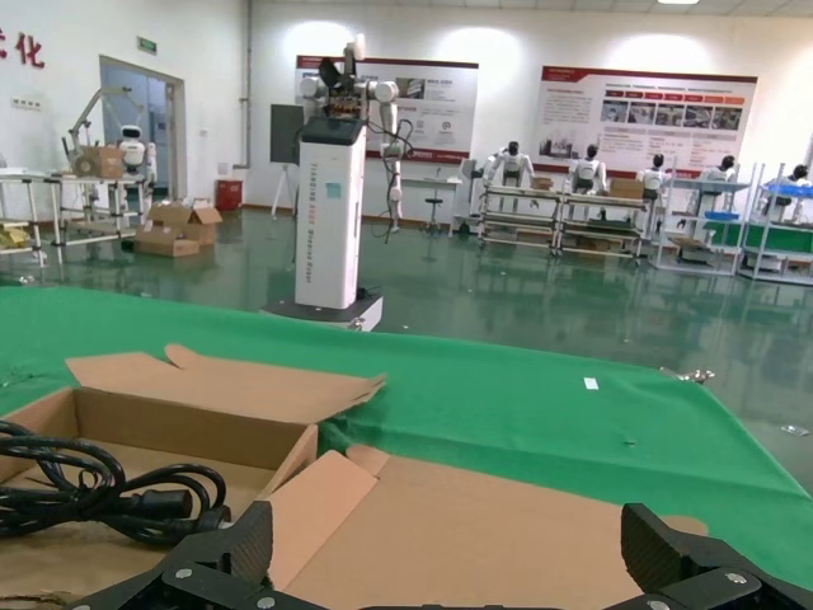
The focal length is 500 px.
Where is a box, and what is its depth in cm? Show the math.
Position in the image: (623, 187)
Edges: (609, 186), (643, 191)
Size in pixels = sqrt((643 - 609)**2 + (191 - 186)**2) = 34 px
Actual size ~ 36.6 cm
Distance = focal length * actual size / size in pixels = 500 * 36.6 / 34 = 538.2 cm
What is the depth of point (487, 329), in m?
3.33
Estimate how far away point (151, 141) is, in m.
5.75
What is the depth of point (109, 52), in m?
5.02
